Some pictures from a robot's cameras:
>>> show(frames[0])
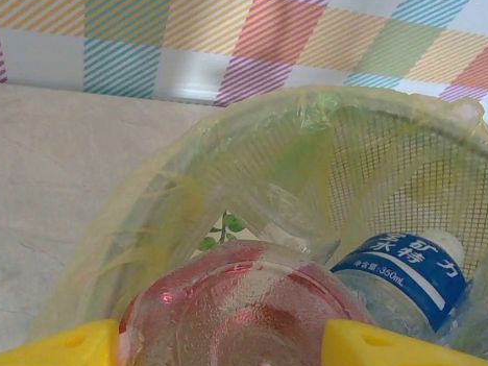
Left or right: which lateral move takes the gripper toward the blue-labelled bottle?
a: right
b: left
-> a
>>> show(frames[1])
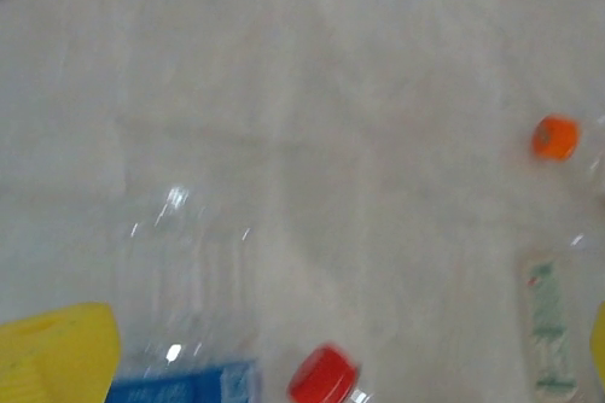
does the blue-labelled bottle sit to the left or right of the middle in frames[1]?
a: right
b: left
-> b
